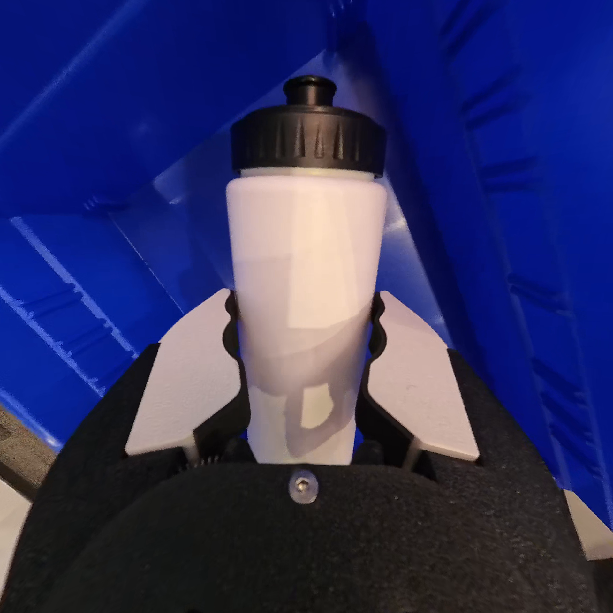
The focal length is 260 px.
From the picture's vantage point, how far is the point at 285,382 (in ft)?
0.39

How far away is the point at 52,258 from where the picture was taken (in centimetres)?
13.2

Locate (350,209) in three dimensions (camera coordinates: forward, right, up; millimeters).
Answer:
(89, 15, 33)

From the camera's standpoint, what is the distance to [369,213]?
3.67 inches

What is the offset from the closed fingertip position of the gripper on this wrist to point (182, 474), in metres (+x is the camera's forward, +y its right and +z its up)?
(-0.094, -0.024, -0.041)

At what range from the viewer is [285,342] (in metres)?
0.11

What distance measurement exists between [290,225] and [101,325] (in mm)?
126

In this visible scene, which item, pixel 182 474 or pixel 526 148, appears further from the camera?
pixel 526 148

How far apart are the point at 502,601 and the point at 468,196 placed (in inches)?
4.93

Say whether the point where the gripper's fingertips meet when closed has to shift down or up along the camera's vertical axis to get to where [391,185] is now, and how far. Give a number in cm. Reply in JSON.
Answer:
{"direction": "up", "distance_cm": 6.2}

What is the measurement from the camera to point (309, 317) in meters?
0.10

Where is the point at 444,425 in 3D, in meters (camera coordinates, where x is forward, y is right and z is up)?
(0.065, 0.035, -0.030)

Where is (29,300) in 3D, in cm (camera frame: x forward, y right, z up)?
(11.7, -12.6, 0.3)

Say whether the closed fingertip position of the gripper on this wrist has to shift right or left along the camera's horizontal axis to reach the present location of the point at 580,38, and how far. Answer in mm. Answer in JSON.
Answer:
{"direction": "right", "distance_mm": 58}

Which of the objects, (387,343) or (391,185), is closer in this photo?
(387,343)

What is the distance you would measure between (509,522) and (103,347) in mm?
174

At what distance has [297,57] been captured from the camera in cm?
12.3

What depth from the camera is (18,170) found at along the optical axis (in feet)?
0.33

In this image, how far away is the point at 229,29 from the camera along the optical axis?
9.2cm

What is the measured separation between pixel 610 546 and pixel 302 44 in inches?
18.63

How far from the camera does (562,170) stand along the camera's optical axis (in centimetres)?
7.0

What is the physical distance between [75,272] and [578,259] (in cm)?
21.6

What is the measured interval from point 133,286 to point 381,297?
15.4 cm

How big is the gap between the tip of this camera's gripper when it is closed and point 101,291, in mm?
117

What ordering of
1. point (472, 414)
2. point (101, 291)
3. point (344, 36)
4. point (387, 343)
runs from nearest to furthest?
point (472, 414) < point (387, 343) < point (344, 36) < point (101, 291)

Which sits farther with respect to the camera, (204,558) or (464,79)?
(464,79)

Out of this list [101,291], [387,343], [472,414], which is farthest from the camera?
[101,291]
